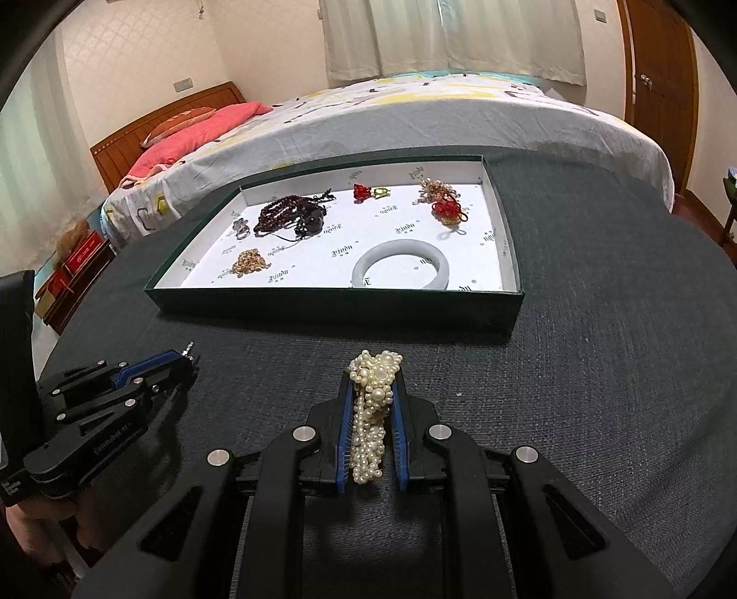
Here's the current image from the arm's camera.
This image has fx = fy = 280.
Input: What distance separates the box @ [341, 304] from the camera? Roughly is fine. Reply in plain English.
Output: It's 6 inches away.
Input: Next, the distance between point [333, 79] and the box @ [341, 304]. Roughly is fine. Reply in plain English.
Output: Around 79 inches, point to point.
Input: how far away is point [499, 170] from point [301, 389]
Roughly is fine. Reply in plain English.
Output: The distance is about 14 inches.
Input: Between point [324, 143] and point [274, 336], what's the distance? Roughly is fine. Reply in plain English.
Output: 18 inches or so.
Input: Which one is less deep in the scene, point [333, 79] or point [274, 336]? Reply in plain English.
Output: Pretty sure it's point [274, 336].
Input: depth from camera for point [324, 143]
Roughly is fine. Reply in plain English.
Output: It's about 19 inches away.
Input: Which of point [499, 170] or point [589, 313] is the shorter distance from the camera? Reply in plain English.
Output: Point [589, 313] is closer to the camera.
